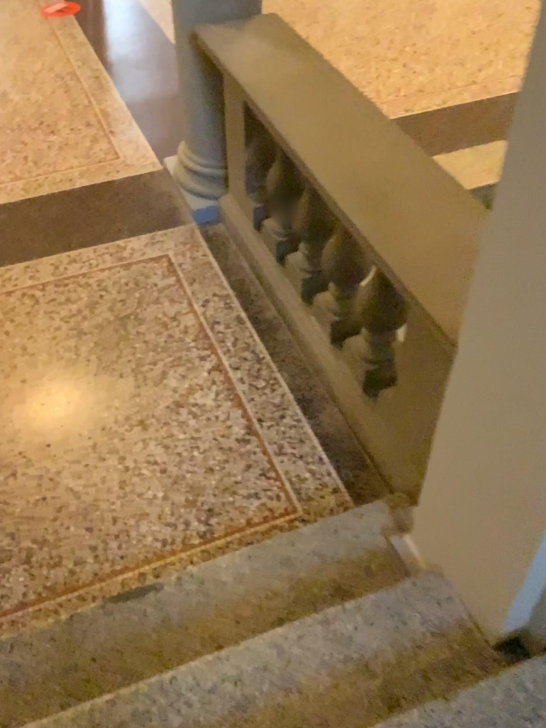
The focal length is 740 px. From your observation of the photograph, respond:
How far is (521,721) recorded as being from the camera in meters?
1.52

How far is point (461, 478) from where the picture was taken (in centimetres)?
170

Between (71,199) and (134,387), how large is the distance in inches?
55.5

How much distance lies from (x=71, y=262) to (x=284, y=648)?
2238 millimetres

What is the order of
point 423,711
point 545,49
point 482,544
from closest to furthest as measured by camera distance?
point 545,49, point 423,711, point 482,544

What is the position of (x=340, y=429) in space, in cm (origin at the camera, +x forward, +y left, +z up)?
(267, -24, -24)

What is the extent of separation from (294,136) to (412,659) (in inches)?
62.5

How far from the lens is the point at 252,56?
9.40 ft

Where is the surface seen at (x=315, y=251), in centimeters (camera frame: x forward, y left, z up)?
(290, -16, 43)

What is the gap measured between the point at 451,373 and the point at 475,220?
694 mm

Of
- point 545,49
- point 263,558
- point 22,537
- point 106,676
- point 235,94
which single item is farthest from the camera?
point 235,94

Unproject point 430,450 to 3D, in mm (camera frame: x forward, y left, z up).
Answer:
(1812, -382, -210)

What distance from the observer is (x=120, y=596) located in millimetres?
2130

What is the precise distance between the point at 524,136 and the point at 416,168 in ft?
3.66

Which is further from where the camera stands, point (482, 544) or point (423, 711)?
point (482, 544)

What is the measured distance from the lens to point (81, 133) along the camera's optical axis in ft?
14.3

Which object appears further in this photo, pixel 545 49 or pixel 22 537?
pixel 22 537

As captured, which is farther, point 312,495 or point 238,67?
point 238,67

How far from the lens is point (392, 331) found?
8.06ft

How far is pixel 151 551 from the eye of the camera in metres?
2.34

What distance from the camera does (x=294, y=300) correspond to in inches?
119

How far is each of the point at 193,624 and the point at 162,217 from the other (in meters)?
2.22

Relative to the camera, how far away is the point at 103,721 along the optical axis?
165 cm
